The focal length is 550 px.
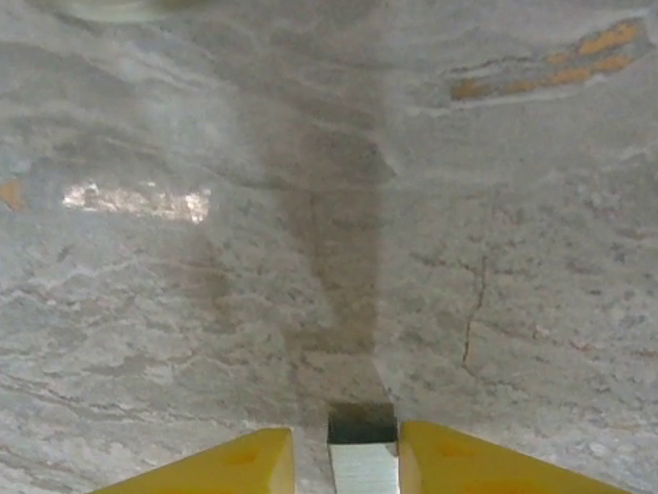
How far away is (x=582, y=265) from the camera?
81 millimetres

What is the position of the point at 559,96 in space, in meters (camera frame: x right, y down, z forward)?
(0.029, -0.019, 0.069)

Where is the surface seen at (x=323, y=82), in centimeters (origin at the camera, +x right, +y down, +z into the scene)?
(-0.1, -2.1, 7.0)

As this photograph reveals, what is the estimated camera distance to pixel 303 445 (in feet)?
0.343

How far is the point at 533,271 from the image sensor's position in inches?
3.22

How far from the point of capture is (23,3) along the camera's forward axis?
6.8 cm

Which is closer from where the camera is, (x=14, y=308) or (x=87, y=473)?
(x=14, y=308)

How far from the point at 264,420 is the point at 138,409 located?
0.024 meters

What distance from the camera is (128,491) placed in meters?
0.069

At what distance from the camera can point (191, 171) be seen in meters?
0.078

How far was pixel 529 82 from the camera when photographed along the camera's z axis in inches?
2.68

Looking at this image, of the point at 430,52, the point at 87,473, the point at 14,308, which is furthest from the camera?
the point at 87,473

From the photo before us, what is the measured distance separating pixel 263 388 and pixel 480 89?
6.2 centimetres

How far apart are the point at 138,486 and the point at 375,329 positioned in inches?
1.61

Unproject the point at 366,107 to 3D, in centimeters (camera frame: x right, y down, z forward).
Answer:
(0.5, -1.8, 7.1)

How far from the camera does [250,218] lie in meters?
0.081

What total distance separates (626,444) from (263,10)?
0.313 ft

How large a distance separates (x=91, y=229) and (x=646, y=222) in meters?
0.081

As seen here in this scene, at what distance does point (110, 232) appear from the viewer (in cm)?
8.4

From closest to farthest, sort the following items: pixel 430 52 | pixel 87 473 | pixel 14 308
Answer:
pixel 430 52 < pixel 14 308 < pixel 87 473

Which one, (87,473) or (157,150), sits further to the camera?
(87,473)

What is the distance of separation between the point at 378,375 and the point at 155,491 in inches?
1.57
